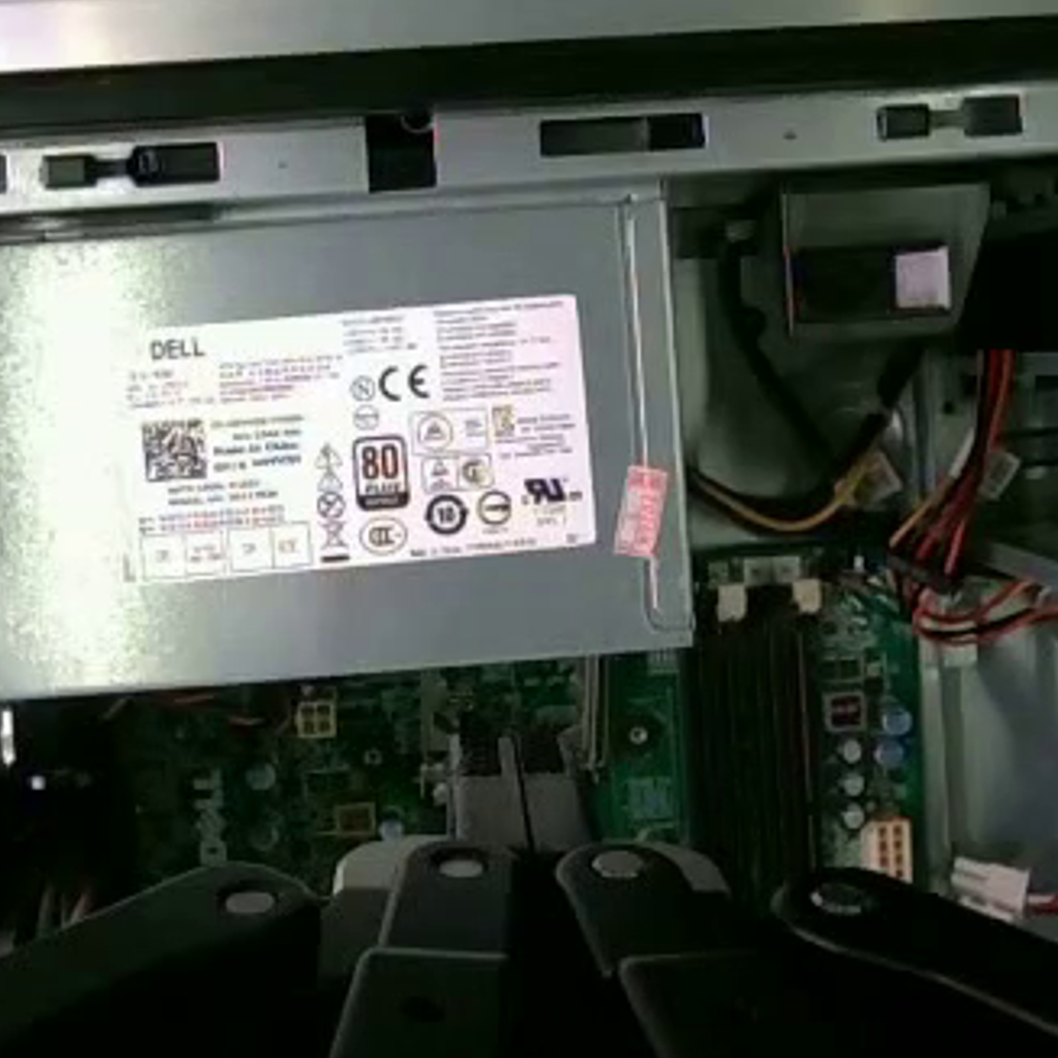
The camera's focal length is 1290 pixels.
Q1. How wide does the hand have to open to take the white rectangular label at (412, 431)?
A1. 4.2 cm

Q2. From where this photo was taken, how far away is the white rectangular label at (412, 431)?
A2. 21.6 cm

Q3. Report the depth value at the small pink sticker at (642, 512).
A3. 21.8 cm

